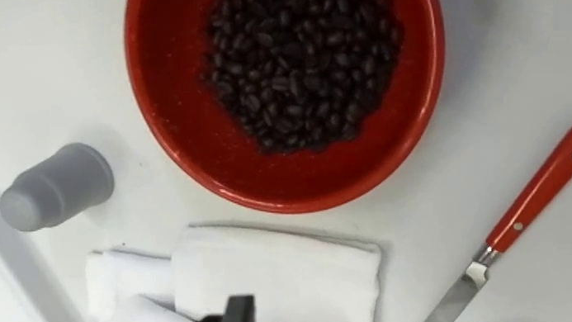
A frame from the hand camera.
In the camera image, which way should you move to go from the silvery blade toward the red handle, right or left? -> right
Starting at the grey cylinder near [59, 187] in the picture, which horizontal direction leads toward the silvery blade, right or left? -> right
Sweeping your eyes right to left across the picture, which one do you see second, the grey cylinder near [59, 187] or the red handle? -> the grey cylinder
If paint floods the photo upward from the bottom, does the silvery blade stay clear of it longer than the grey cylinder near [59, 187]? -> no
